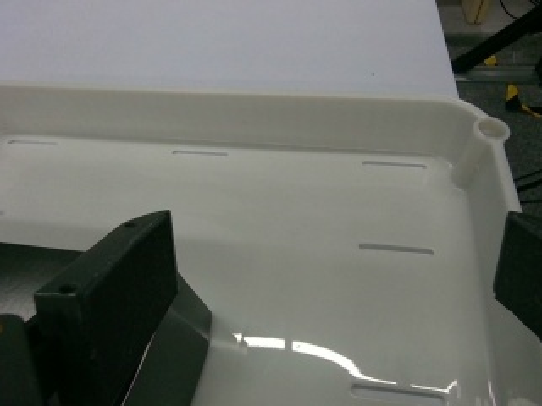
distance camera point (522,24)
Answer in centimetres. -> Approximately 96.8 centimeters.
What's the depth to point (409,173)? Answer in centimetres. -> Approximately 19.7 centimeters.
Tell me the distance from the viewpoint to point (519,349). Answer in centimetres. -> Approximately 12.2 centimeters.
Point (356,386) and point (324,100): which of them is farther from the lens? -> Point (324,100).
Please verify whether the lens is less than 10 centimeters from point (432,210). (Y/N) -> N.
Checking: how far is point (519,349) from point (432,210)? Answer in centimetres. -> Approximately 7.7 centimeters.
